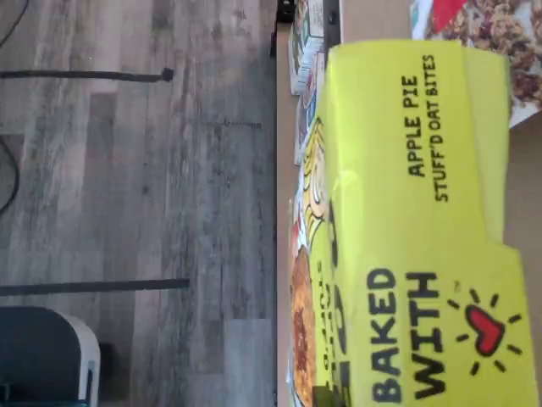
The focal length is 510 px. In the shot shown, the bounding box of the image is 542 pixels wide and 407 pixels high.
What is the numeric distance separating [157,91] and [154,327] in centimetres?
51.4

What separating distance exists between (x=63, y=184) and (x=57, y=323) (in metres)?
0.477

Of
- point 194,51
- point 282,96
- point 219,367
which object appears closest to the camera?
point 219,367

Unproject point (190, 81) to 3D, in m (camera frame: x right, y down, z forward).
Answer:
(-0.197, -0.295, 1.156)

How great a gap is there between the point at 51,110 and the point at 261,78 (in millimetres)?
464

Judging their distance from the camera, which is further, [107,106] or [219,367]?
[107,106]

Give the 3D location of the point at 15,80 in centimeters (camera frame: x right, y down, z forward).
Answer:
(-57.6, -28.8, 112.7)

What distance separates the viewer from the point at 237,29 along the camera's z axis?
1208 millimetres

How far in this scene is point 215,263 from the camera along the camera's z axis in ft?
3.398

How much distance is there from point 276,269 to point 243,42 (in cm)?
55.6

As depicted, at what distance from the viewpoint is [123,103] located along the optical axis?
3.701 feet

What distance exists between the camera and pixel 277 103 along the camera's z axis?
107.6cm

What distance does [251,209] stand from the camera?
107.7cm

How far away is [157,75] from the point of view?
1155mm

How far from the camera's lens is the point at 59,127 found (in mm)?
1102

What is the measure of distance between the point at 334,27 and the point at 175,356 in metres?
0.761

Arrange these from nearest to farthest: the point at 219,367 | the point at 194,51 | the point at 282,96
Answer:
1. the point at 219,367
2. the point at 282,96
3. the point at 194,51

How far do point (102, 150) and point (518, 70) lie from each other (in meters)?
0.971

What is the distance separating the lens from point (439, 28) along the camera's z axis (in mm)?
306

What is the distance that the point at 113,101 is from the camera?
1.129 meters

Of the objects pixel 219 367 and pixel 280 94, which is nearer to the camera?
pixel 219 367

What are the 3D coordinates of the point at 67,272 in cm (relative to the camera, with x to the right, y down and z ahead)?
(-41.4, 11.7, 100.9)

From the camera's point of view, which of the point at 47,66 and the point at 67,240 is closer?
the point at 67,240
